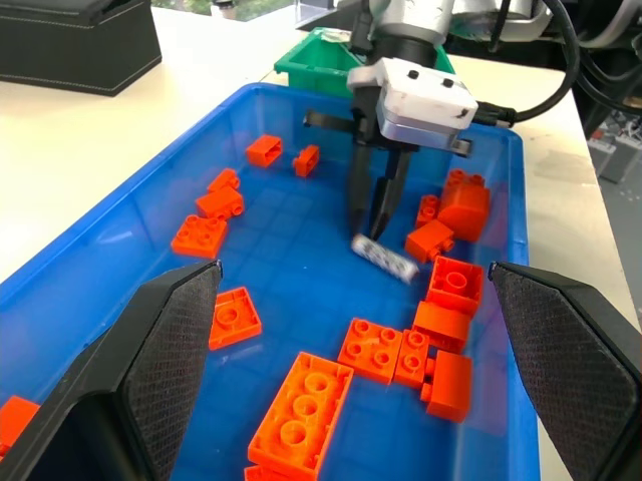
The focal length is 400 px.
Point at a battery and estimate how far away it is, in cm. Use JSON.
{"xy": [386, 259], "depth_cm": 26.6}
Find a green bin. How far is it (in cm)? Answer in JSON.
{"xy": [319, 59], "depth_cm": 43.5}
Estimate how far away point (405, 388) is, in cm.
20.7
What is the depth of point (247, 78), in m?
0.529
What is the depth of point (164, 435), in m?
0.066
